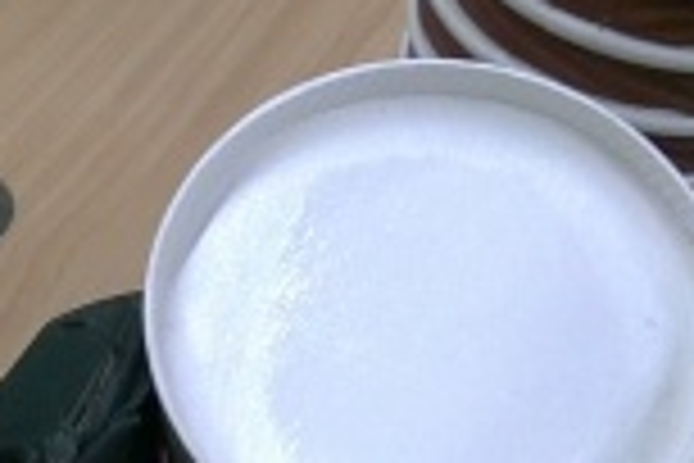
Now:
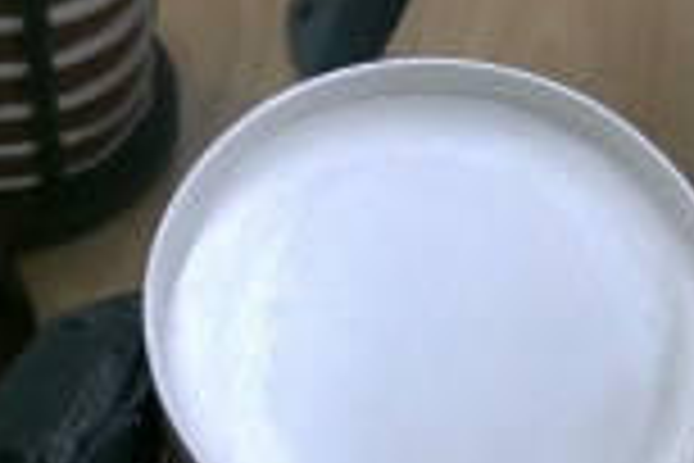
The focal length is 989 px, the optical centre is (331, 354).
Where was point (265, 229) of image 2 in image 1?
moved
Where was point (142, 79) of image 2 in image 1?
hidden
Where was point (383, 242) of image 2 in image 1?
moved
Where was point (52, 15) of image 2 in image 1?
hidden
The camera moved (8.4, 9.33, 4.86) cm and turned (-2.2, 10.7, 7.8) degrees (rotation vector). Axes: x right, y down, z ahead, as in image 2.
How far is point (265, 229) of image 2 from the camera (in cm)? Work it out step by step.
Same point in image 1: it moved, so can't triangulate
Depth: about 8.6 cm
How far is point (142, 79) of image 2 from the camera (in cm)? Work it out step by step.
Same point in image 1: hidden, so can't triangulate
Depth: about 28.5 cm
